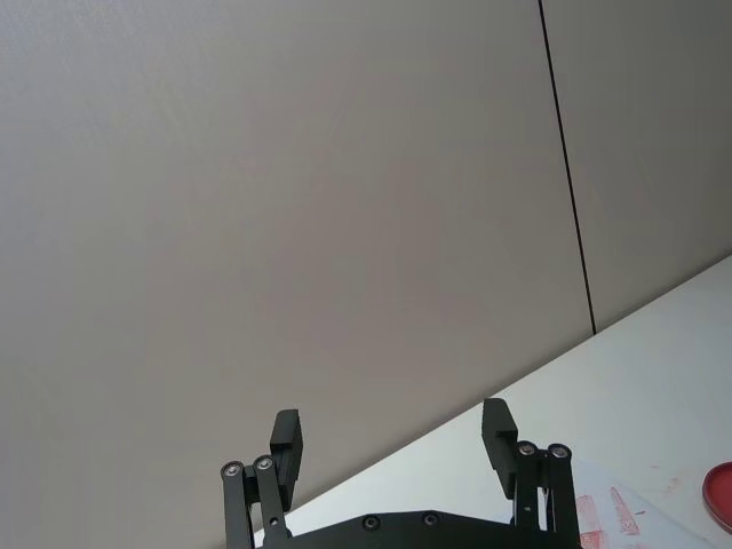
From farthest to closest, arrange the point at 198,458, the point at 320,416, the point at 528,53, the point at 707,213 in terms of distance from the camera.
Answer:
the point at 707,213 → the point at 528,53 → the point at 320,416 → the point at 198,458

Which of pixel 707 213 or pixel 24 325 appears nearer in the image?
pixel 24 325

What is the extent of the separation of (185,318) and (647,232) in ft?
1.889

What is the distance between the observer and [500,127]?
454mm

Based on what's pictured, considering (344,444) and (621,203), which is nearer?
(344,444)

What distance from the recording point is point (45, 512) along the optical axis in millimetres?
324

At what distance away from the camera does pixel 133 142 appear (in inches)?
12.39

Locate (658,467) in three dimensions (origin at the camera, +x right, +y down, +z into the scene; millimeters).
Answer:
(206, 134, 313)

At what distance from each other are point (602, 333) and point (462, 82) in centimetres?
28.5

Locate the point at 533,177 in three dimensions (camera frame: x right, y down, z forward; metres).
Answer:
(0.182, -0.106, 0.484)

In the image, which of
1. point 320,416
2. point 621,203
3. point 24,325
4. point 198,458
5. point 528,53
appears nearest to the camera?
point 24,325

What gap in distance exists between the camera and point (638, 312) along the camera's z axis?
0.471 metres

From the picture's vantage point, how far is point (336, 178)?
0.383m

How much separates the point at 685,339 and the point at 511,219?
19.8cm

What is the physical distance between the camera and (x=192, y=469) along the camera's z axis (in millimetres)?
365

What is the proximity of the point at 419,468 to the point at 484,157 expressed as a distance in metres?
0.298

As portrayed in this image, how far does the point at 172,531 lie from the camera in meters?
0.365

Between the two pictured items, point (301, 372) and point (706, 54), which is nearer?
point (301, 372)

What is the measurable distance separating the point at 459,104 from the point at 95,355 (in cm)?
37.5

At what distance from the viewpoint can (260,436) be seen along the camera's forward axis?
38.6cm

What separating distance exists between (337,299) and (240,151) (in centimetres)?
14.6

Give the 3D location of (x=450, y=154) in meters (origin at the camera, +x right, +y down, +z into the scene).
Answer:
(0.082, -0.116, 0.431)

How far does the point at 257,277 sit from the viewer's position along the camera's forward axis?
366 mm
